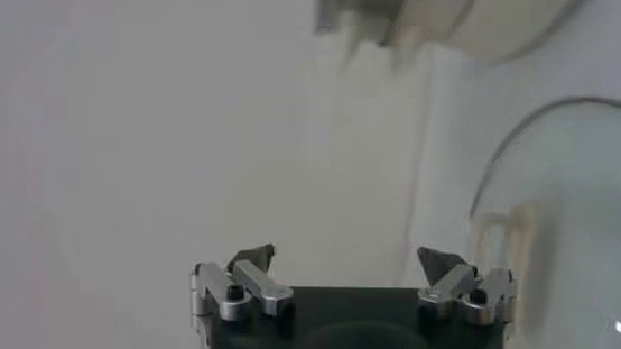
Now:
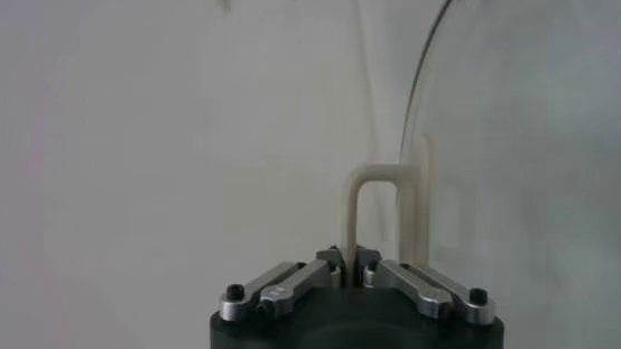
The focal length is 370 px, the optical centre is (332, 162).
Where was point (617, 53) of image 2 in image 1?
[609, 218]
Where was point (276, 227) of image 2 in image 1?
[313, 230]
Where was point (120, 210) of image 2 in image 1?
[193, 179]
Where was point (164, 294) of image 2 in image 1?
[208, 257]
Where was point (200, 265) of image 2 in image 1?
[243, 242]
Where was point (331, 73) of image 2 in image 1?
[396, 116]
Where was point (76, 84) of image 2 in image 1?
[189, 68]
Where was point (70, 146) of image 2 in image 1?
[169, 116]
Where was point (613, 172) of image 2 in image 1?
[586, 290]
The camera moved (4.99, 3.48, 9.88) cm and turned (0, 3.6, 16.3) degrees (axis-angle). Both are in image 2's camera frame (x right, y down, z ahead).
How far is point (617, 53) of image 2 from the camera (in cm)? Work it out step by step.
Match in image 1: (609, 218)
Lens distortion: small
Corrected for the turn = (609, 218) rotated by (0, -3.6, -16.3) degrees = (579, 142)
Disparity in y = 142 − 53 = 89 px
Pixels from centre = 142 − 162 = -20 px
Depth = (focal length × move down − pixels from centre × move ahead) / disparity = (370 × 3.48 − (-20) × 9.88) / 89 = (1287.6 − (-197.6)) / 89 = 1485.2 / 89 = 16.7 cm
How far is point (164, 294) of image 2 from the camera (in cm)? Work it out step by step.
Match in image 1: (208, 257)
Lens distortion: small
Corrected for the turn = (208, 257) rotated by (0, -3.6, -16.3) degrees = (215, 294)
Disparity in x = 215 − 164 = 51 px
Pixels from centre = 215 − 332 = -117 px
Depth = (focal length × move right − pixels from centre × move ahead) / disparity = (370 × 4.99 − (-117) × 9.88) / 51 = (1846.3 − (-1155.96)) / 51 = 3002.26 / 51 = 58.9 cm
